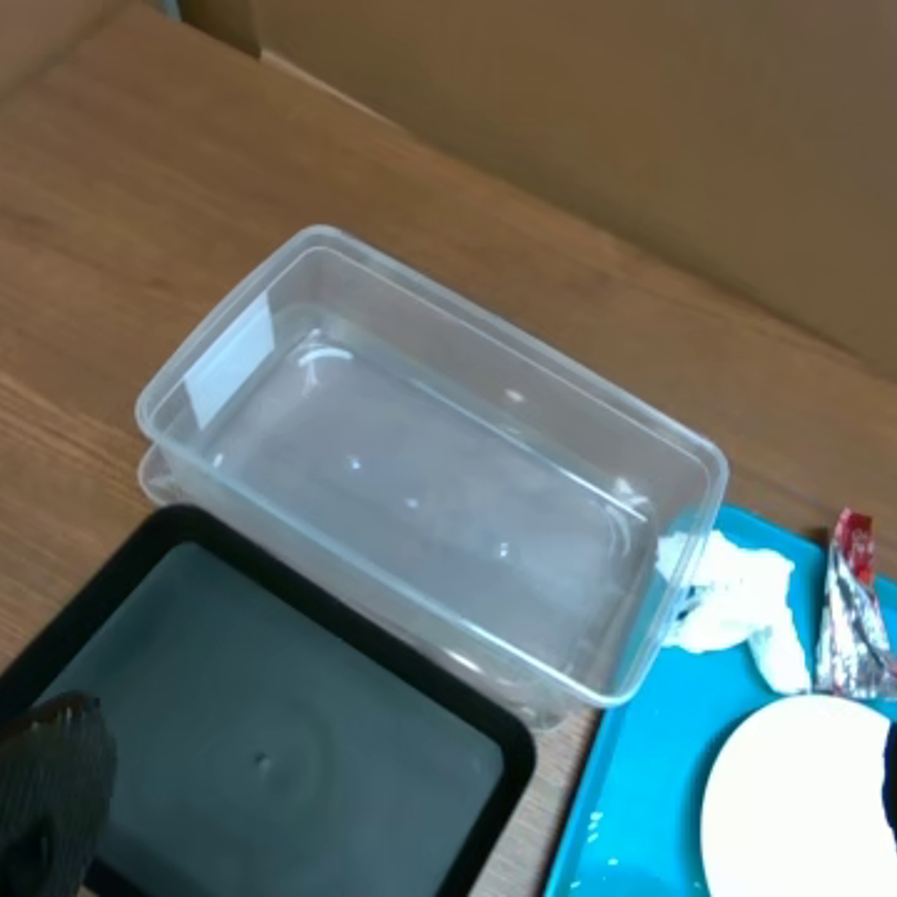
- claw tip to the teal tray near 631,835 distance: 44.7 cm
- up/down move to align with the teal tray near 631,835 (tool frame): down by 35.1 cm
